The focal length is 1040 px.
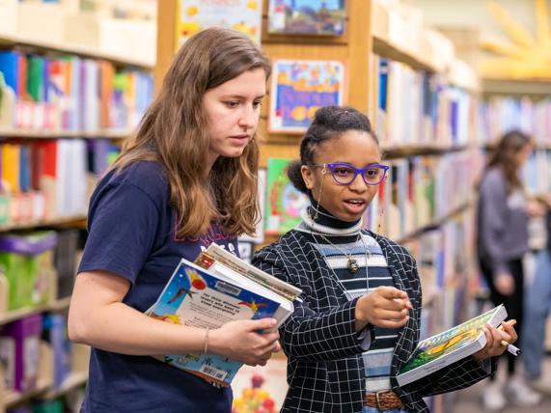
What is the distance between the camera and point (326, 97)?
3.08 m

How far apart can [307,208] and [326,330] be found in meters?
0.38

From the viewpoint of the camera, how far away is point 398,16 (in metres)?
4.03

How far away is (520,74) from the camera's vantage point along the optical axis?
8815 millimetres

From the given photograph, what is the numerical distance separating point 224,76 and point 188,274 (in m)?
0.35

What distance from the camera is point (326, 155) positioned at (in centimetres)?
212

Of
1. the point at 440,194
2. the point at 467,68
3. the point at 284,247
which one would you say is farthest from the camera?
the point at 467,68

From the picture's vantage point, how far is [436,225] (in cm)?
586

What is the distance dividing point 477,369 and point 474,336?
125 millimetres

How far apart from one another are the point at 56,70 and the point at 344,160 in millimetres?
3080

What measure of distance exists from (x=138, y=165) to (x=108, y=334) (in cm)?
28

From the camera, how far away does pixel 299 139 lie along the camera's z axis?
3.12m

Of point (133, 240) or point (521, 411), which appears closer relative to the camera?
point (133, 240)

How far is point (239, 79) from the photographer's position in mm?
1812

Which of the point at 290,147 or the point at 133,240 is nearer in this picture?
the point at 133,240

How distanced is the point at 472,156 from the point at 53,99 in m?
4.04

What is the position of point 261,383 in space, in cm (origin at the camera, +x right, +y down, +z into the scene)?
(-4, 50, 294)

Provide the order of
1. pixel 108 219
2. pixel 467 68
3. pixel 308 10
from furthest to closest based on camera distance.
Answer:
1. pixel 467 68
2. pixel 308 10
3. pixel 108 219

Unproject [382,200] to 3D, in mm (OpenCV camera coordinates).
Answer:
(301, -18, 2927)

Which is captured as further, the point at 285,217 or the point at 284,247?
the point at 285,217

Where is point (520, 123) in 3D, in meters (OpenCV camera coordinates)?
(1.99, -0.68, 8.44)

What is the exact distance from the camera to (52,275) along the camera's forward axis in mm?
4944

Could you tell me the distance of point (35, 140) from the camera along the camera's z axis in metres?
4.90
